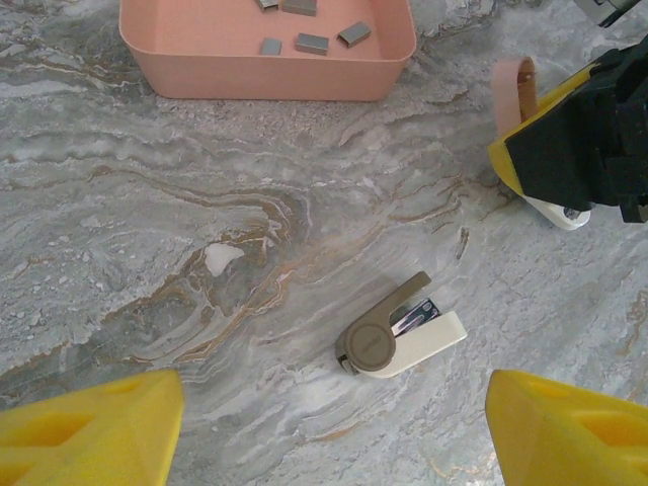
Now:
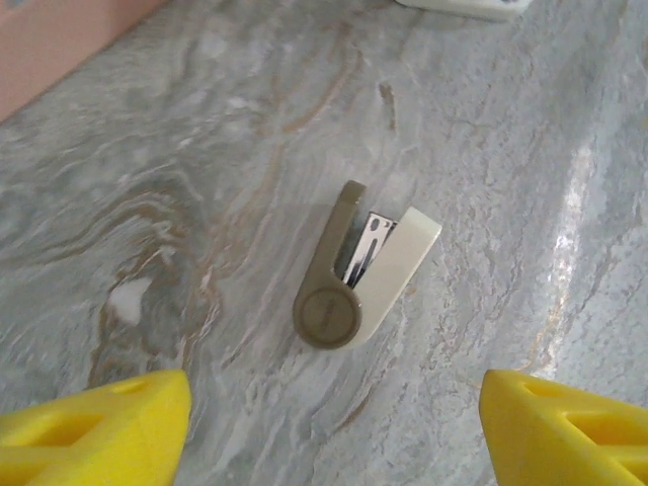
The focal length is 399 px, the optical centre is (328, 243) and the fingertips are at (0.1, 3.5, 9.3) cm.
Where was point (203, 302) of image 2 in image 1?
[271, 290]
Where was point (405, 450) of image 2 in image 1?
[358, 485]
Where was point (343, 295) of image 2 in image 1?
[388, 337]
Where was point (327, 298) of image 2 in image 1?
[377, 333]
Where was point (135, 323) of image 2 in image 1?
[214, 275]
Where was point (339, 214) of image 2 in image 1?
[410, 286]
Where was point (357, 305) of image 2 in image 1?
[393, 350]
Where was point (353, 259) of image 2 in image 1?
[402, 321]
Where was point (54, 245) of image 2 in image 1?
[191, 190]
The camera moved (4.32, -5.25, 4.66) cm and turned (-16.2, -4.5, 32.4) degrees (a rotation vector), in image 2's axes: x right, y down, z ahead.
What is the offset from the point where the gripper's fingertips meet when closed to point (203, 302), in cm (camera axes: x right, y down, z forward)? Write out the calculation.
In image 1: (271, 290)
Lens distortion: small
Without the rotation = (271, 290) rotated by (16.2, 4.5, -32.4) degrees = (304, 197)
Parallax in y = 197 - 302 = -105 px
Pixels from centre = 197 - 243 = -46 px
Depth = (focal length · move down - pixels from centre · move ahead) / parallax = (399 · (-5.25) - (-46) · 4.66) / (-105) = (-2094.75 - (-214.36)) / (-105) = -1880.39 / (-105) = 17.9 cm
Right of the camera = (x - centre x) · depth / focal length = (203 - 328) · 17.9 / 399 = -5.6 cm
Down from the camera = (y - centre y) · depth / focal length = (302 - 243) · 17.9 / 399 = 2.6 cm
From the fingertips = (right, down, depth) - fingertips = (-5.6, 2.6, 17.9) - (0.1, 3.5, 9.3) = (-5.7, -0.9, 8.6) cm
Between the fingers? no
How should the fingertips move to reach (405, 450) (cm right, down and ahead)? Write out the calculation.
In image 1: (358, 485)
Lens distortion: small
Without the rotation = (358, 485) rotated by (16.2, 4.5, -32.4) degrees = (469, 303)
Parallax in y = 303 - 450 = -147 px
Pixels from centre = 303 - 243 = 60 px
Depth = (focal length · move down - pixels from centre · move ahead) / parallax = (399 · (-5.25) - 60 · 4.66) / (-147) = (-2094.75 - 279.6) / (-147) = -2374.35 / (-147) = 16.2 cm
Right of the camera = (x - centre x) · depth / focal length = (405 - 328) · 16.2 / 399 = 3.1 cm
Down from the camera = (y - centre y) · depth / focal length = (450 - 243) · 16.2 / 399 = 8.4 cm
From the fingertips = (right, down, depth) - fingertips = (3.1, 8.4, 16.2) - (0.1, 3.5, 9.3) = (3.0, 4.9, 6.9) cm
Between the fingers? no
